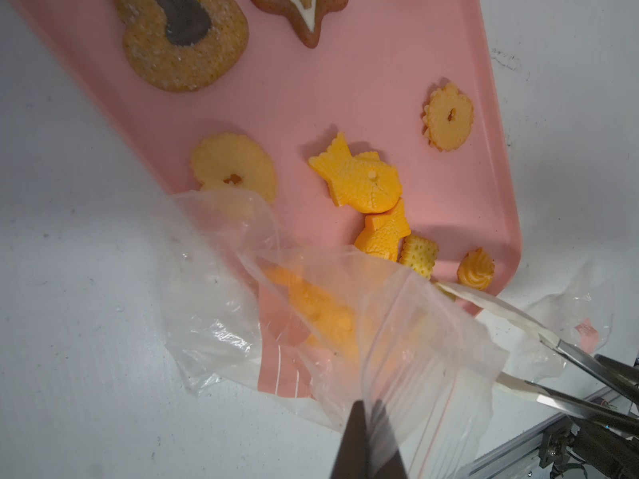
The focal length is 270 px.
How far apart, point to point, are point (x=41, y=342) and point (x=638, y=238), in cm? 70.4 cm
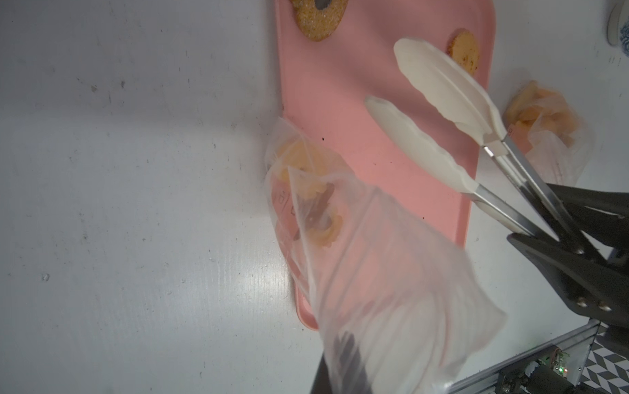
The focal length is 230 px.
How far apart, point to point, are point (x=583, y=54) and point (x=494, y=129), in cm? 35.8 cm
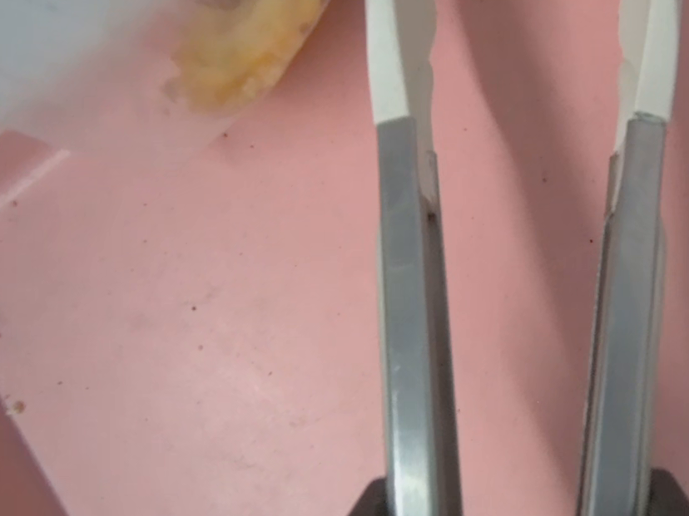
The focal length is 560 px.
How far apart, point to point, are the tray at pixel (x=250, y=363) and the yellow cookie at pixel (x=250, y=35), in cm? 7.9 cm
